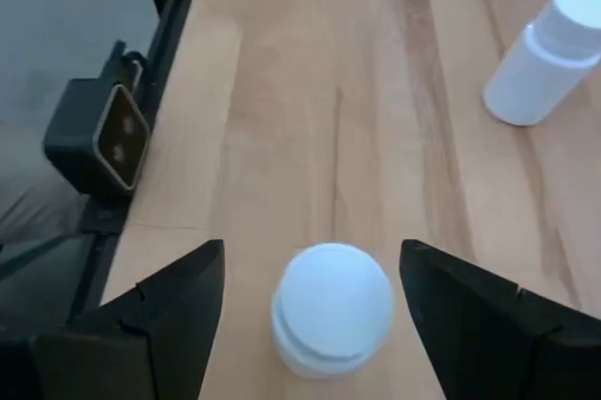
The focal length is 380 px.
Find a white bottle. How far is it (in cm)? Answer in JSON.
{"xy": [334, 308], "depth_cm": 11.8}
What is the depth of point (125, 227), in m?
0.205
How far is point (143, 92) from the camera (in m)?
0.251
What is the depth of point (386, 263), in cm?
19.6
